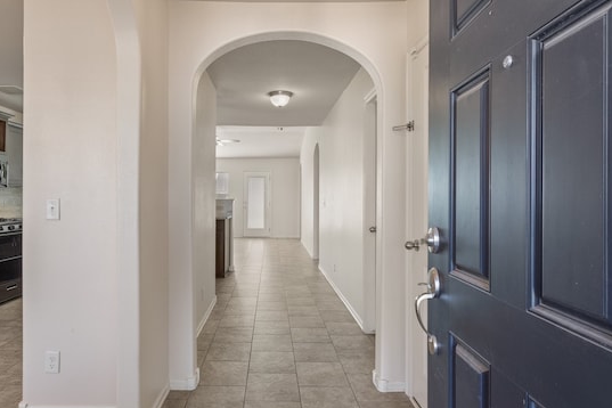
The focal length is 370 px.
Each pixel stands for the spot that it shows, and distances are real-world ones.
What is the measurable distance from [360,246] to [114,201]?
236cm

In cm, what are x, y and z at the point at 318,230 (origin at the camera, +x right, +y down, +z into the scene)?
(25, 55, 759)

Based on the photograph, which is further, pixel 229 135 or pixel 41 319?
pixel 229 135

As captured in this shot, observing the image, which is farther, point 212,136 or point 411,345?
point 212,136

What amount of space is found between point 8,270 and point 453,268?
200 inches

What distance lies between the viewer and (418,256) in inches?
87.1

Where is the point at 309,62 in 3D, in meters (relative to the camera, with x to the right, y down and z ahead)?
(0.03, -1.29, 3.39)

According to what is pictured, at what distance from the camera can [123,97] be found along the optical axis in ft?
5.86

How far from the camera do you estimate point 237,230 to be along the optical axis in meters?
12.0

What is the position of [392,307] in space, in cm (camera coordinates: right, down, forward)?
(55, 66, 241)

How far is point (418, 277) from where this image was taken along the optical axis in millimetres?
2212

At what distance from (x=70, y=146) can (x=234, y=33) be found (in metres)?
1.19

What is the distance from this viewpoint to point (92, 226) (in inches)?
78.8

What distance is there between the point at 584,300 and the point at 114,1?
2.03 m

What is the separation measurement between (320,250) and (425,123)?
4.62 m

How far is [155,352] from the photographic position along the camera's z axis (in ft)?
6.77

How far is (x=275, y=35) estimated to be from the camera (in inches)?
94.0

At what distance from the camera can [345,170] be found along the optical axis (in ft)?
14.4

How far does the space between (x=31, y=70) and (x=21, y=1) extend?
29.7 inches

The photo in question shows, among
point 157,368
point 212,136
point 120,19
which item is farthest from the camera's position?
point 212,136

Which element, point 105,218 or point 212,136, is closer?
point 105,218

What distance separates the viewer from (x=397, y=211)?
94.1 inches

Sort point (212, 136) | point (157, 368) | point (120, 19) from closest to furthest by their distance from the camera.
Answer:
1. point (120, 19)
2. point (157, 368)
3. point (212, 136)
